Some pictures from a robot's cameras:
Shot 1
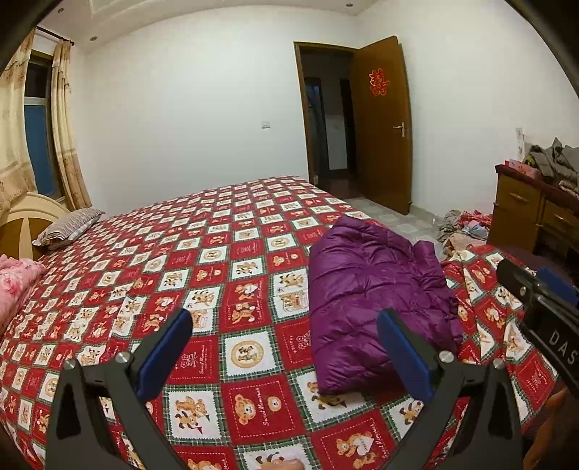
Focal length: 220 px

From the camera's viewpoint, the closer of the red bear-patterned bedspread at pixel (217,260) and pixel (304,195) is the red bear-patterned bedspread at pixel (217,260).
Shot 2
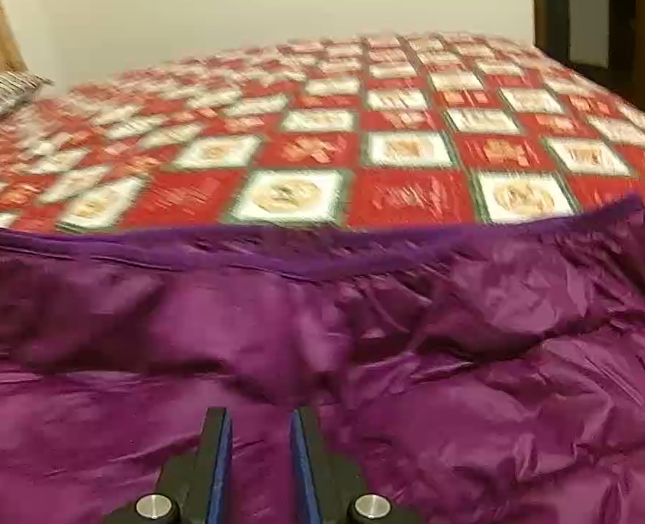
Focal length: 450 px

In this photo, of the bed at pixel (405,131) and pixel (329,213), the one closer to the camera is pixel (329,213).
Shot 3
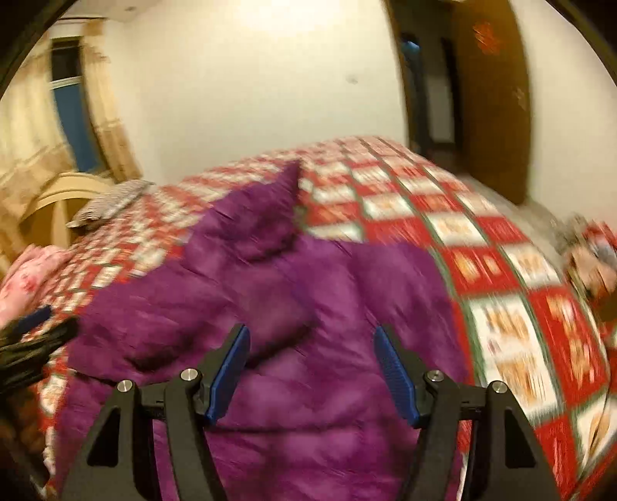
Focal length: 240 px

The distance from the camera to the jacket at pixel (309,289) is 23.1 cm.
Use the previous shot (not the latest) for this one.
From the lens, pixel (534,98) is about 52.8 cm away.
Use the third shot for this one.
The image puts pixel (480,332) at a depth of 16.8 cm.
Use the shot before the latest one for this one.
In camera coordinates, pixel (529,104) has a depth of 51.1 cm.
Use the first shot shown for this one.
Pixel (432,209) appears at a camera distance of 185.9 cm.
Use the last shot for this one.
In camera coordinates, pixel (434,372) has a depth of 7.0 cm.
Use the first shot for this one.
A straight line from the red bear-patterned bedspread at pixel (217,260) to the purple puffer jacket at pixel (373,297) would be 41.5 cm long.
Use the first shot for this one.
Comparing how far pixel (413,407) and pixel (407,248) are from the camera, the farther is pixel (407,248).
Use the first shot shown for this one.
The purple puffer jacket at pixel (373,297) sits 28.0 cm from the camera.
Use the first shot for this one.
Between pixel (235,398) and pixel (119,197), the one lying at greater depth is pixel (119,197).
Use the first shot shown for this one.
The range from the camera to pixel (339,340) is 25.5 cm.
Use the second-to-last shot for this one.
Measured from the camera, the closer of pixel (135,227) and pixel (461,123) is pixel (135,227).
